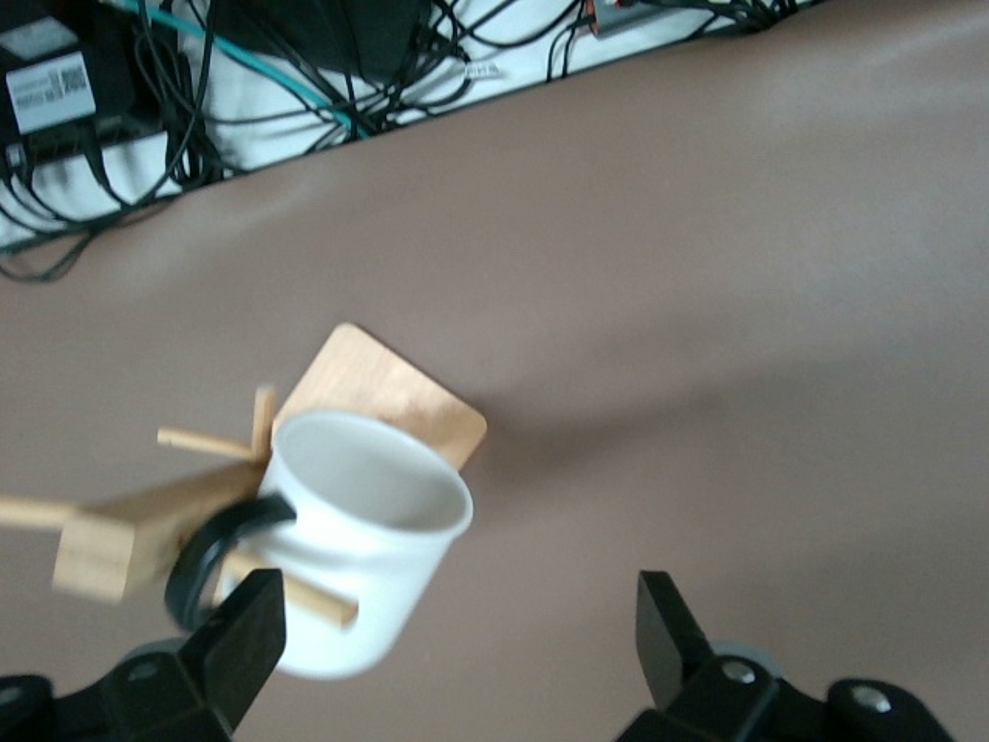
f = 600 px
Is the gap between the fingertips and the peg at (319, 600) smaller than 2 inches? Yes or no?
Answer: No.
